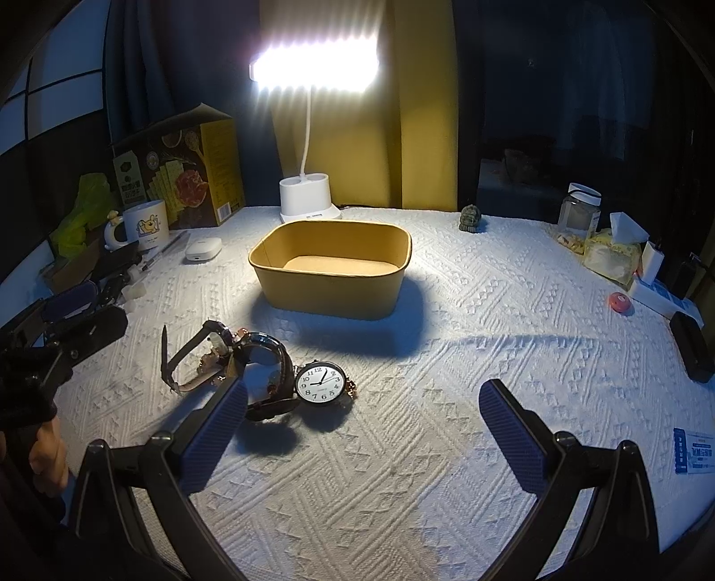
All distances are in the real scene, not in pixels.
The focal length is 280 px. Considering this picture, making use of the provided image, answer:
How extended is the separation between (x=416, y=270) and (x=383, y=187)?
0.813 feet

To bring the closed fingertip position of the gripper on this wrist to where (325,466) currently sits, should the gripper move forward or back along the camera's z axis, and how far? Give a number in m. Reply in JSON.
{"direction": "forward", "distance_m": 0.027}

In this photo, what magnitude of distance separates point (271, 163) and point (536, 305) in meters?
0.561

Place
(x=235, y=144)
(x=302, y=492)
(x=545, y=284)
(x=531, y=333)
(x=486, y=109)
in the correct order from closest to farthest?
(x=302, y=492), (x=531, y=333), (x=545, y=284), (x=486, y=109), (x=235, y=144)

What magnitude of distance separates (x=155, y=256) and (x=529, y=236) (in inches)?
26.30

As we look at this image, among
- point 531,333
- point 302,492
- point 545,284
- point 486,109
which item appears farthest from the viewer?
point 486,109

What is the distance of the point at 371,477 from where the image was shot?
0.150 metres

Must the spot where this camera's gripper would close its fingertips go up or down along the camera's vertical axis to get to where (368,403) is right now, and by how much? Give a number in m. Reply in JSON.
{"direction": "down", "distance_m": 0.042}

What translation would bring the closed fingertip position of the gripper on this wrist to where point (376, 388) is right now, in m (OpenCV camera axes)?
(0.010, 0.033, 0.077)

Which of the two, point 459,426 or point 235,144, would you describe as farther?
point 235,144

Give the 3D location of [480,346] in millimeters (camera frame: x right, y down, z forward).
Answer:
(109, 43, 232)

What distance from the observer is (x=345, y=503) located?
0.136 metres

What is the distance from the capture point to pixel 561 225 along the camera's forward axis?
387 mm

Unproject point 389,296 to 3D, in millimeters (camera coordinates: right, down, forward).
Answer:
(25, -3, 250)

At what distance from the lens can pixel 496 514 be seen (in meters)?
0.118

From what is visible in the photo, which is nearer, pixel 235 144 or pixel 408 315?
pixel 408 315

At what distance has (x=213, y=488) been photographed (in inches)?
5.31

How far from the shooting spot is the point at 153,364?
21.6 cm

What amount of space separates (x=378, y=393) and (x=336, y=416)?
3.7 centimetres

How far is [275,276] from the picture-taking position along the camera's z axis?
0.816 ft

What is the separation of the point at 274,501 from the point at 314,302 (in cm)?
18.0

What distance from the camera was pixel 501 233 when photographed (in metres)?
0.419

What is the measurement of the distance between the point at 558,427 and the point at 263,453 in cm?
22.5

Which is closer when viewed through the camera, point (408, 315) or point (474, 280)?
point (408, 315)

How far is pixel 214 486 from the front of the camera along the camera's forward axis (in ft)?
0.448

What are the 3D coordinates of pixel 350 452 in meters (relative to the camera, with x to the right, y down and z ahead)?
(-0.008, 0.104, 0.165)

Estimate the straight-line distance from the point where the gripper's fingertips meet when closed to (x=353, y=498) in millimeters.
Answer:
89
